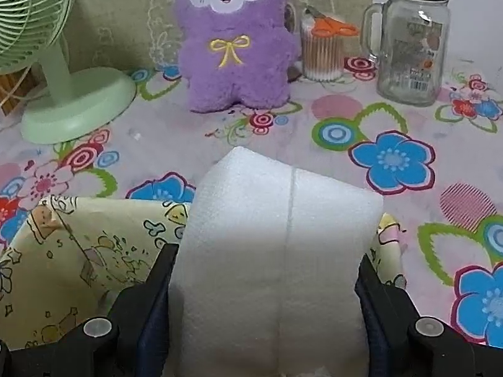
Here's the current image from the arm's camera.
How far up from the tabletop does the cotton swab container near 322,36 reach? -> 79 millimetres
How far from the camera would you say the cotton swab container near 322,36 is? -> 397 millimetres
